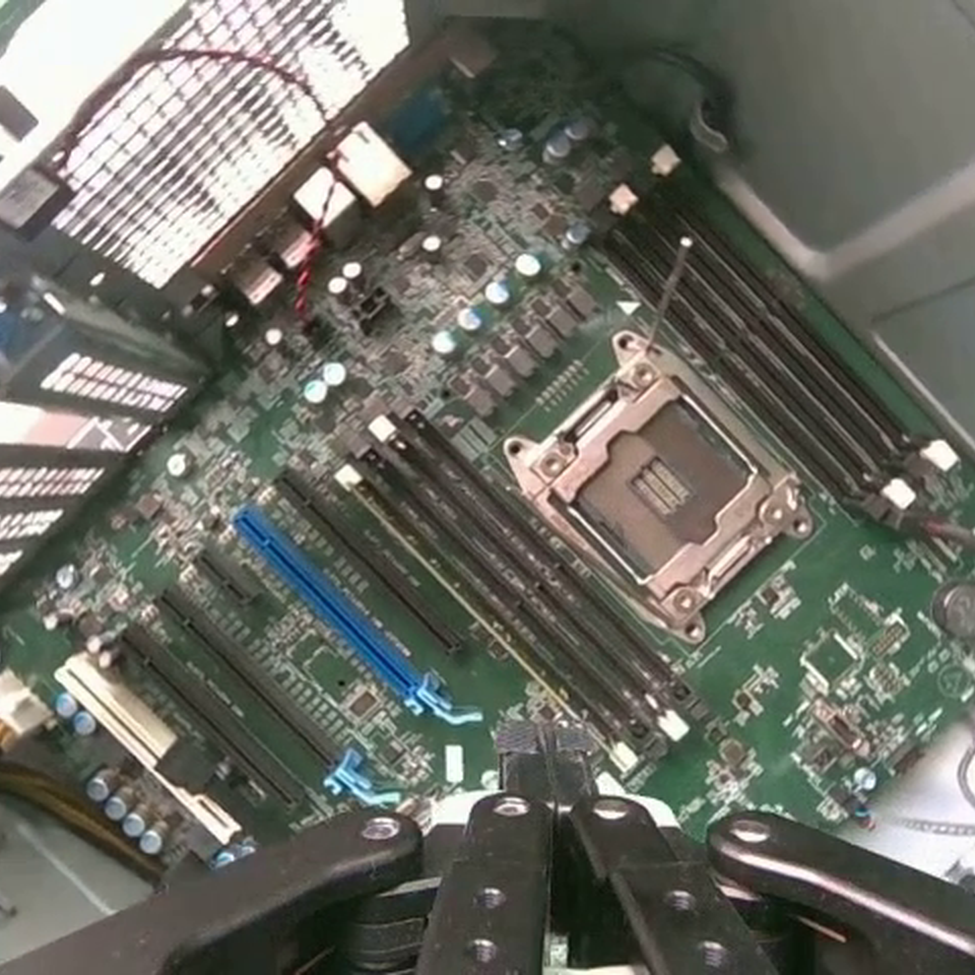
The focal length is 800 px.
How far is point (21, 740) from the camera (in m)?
0.284
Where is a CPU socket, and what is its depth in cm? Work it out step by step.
Location: (653, 482)
Endpoints: (581, 406), (739, 569)
Apparent size = √((739 − 581)² + (569 − 406)²) = 227 px
Actual size ≈ 8.4 cm
Depth = focal length × actual size ÷ apparent size = 800 × 8.4 ÷ 227 = 29.6 cm
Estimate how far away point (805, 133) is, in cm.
24.3
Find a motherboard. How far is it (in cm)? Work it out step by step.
Location: (563, 466)
Endpoints: (253, 837), (803, 287)
Apparent size = √((803 − 253)² + (837 − 287)²) = 778 px
Actual size ≈ 28.7 cm
Depth = focal length × actual size ÷ apparent size = 800 × 28.7 ÷ 778 = 29.5 cm
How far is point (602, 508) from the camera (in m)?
0.296
